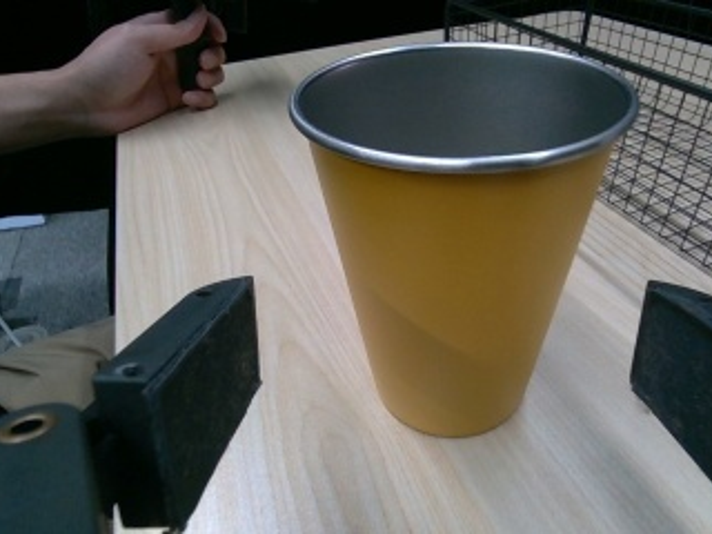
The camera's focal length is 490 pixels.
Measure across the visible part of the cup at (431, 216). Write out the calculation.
Real span ≈ 6.9 cm
Edge pixels: (317, 171), (567, 271)
Apparent span = sqrt((567 - 317)^2 + (271 - 171)^2) = 269 px
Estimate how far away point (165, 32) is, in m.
0.369
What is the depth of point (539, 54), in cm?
14.6
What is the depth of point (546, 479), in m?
0.157
